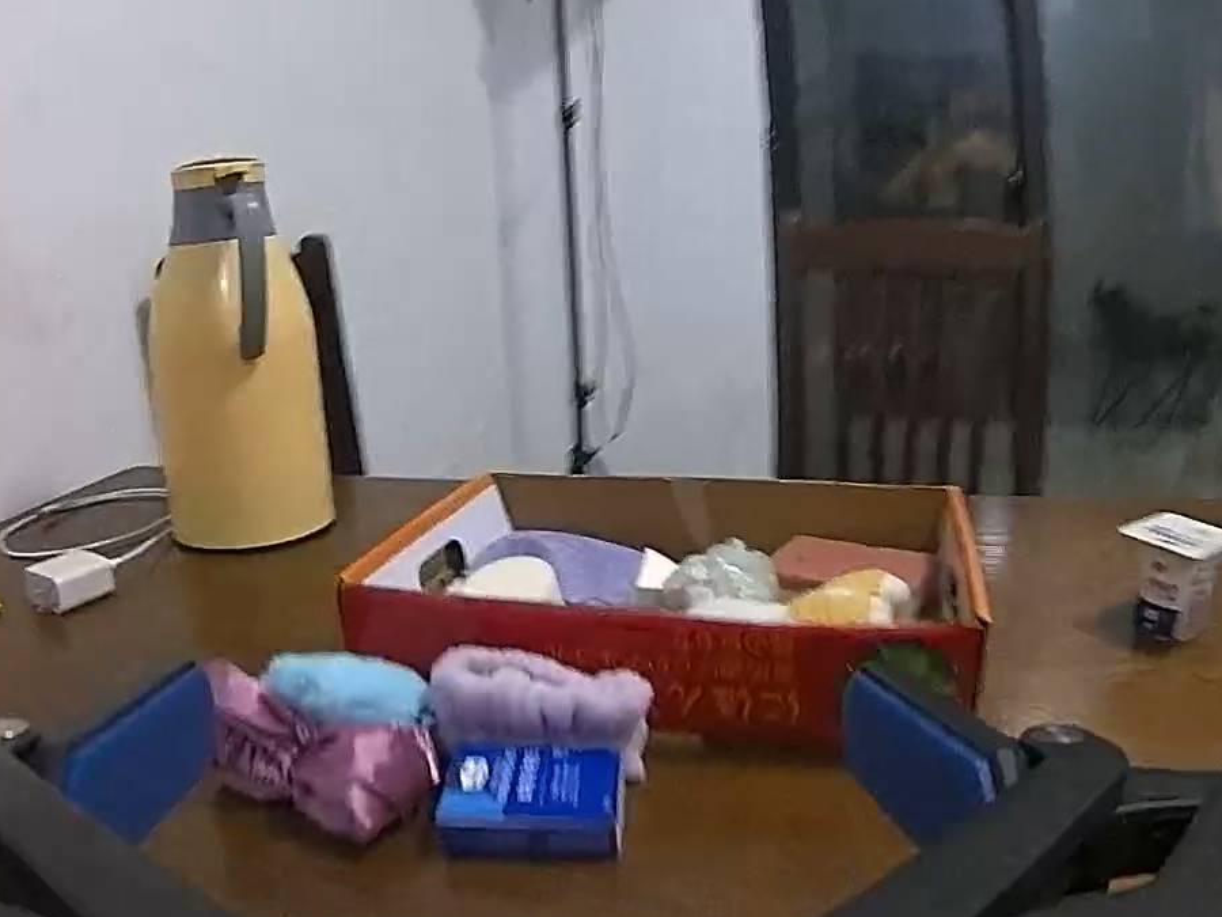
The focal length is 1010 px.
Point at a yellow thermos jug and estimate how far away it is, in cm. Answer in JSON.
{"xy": [239, 406], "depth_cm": 76.3}
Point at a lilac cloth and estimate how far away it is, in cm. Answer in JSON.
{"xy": [488, 696], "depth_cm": 43.6}
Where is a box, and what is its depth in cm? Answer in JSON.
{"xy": [532, 799], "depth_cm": 39.6}
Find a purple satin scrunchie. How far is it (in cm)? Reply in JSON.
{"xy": [367, 775], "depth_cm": 40.1}
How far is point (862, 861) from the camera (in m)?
0.37
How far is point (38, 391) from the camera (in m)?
0.96
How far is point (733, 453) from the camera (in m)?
2.21
